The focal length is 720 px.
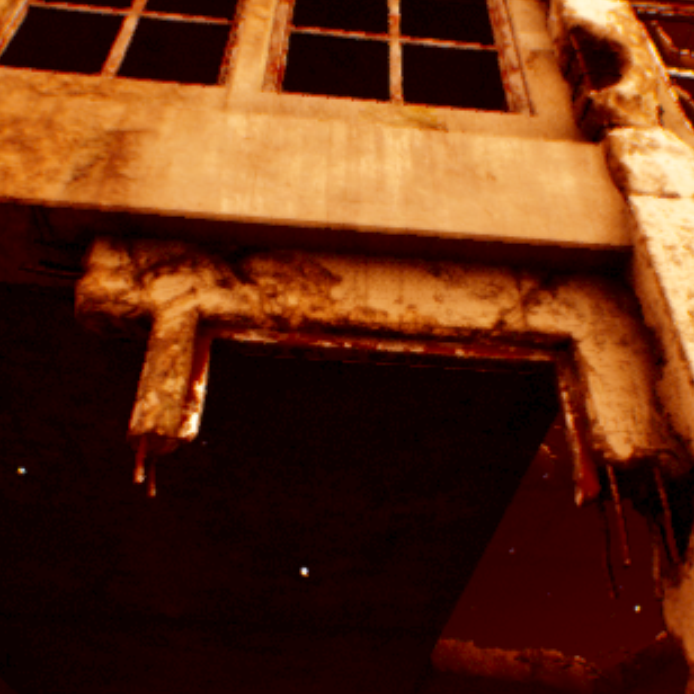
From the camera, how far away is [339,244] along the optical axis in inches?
109

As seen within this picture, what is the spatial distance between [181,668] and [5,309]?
19.0 ft

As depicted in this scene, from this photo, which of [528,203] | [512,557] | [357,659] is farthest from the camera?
[512,557]

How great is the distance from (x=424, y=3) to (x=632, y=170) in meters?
3.00

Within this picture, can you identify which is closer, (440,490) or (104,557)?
(440,490)

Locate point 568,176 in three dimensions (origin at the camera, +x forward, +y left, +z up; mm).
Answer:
(3015, -937, 712)

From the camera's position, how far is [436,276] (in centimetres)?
277

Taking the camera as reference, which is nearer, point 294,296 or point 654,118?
point 294,296

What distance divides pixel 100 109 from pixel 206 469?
2381 millimetres

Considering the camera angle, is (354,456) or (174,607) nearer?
(354,456)

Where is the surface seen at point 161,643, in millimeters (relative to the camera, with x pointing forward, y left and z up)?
(7307, 1869, -3005)

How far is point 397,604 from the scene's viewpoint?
21.0 feet

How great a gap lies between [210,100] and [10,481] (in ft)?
9.64

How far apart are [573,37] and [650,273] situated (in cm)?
180

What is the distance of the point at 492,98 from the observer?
5876 mm

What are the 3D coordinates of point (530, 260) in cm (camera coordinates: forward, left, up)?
(281, -72, 34)

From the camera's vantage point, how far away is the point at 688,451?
2276 millimetres

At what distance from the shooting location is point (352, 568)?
19.0 ft

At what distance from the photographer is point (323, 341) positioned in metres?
2.59

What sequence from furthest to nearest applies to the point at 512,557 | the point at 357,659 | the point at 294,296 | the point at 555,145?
1. the point at 512,557
2. the point at 357,659
3. the point at 555,145
4. the point at 294,296

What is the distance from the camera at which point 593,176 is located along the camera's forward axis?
3029mm

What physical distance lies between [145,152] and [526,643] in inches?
632

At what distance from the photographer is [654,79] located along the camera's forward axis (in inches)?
136
